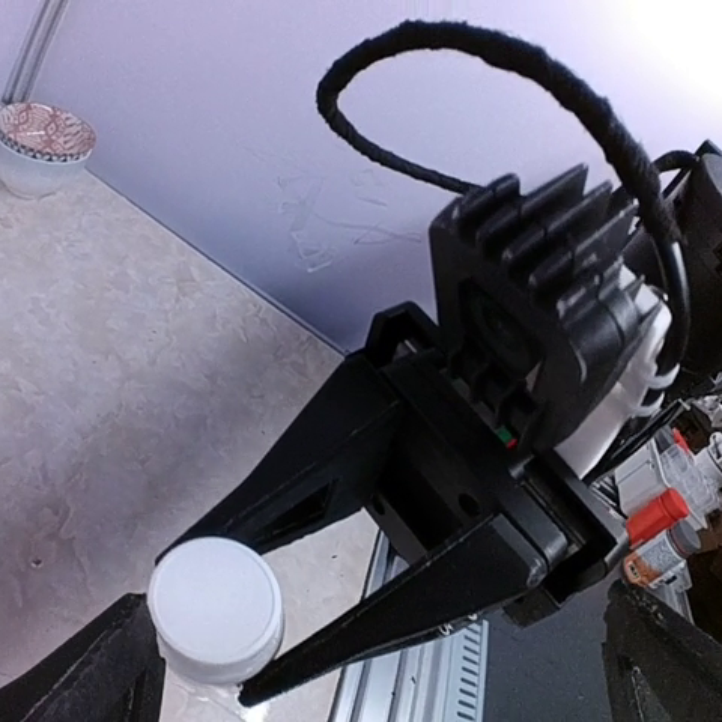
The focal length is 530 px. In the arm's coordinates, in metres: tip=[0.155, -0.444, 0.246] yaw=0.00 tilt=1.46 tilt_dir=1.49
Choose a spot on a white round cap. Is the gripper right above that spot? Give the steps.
White round cap: pixel (214, 600)
Spot straight below the gripper: (320, 663)
Error right in the picture ~ -0.028 m
Error up in the picture ~ 0.004 m
Picture right, in the arm's axes = (cos(yaw), sin(yaw)) = (cos(0.00), sin(0.00)) = (1.000, 0.000)
Picture up, in the arm's axes = (-sin(yaw), cos(yaw)) = (0.000, 1.000)
Move = error right * picture right + error up * picture up = -0.028 * (1.000, 0.000) + 0.004 * (0.000, 1.000) = (-0.028, 0.004) m
Target = tip + move = (0.155, -0.444) + (-0.028, 0.004) = (0.127, -0.440) m
Distance to move = sqrt((-0.028)**2 + 0.004**2) = 0.028 m
Lined up (within 0.02 m)? 0.028 >= 0.02, so no
